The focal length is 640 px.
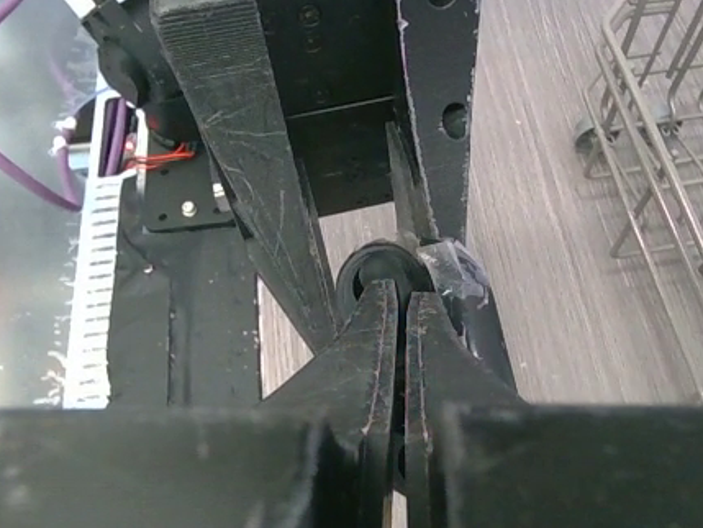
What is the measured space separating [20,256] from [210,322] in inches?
6.04

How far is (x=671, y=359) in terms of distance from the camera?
0.416 metres

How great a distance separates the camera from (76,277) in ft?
1.561

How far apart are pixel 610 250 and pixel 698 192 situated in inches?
3.45

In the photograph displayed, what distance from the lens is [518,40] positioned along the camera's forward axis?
544mm

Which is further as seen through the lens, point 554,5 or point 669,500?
point 554,5

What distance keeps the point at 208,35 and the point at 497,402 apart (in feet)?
0.334

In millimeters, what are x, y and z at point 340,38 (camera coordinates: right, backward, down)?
(-3, -164, -58)

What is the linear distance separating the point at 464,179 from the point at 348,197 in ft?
0.197

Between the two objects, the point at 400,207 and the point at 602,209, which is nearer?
the point at 400,207

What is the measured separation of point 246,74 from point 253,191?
28 millimetres

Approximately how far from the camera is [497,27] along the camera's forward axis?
55.1 centimetres

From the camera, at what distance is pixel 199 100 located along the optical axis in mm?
149

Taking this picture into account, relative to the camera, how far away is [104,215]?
1.628 ft

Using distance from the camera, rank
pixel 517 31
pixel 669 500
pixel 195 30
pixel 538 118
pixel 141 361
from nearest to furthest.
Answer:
pixel 669 500 < pixel 195 30 < pixel 141 361 < pixel 538 118 < pixel 517 31

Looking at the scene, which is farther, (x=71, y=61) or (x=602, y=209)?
(x=71, y=61)

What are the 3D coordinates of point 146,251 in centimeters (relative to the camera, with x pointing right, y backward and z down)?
(-14.7, -47.9, -0.9)

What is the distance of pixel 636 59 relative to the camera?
0.524m

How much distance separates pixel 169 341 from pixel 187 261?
0.060 meters

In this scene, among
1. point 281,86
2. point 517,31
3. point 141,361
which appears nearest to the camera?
point 281,86

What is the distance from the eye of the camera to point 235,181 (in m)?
0.159

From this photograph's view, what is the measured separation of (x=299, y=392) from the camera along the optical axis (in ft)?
0.285

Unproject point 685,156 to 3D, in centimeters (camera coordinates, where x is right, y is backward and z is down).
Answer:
(26.2, -47.7, -8.4)
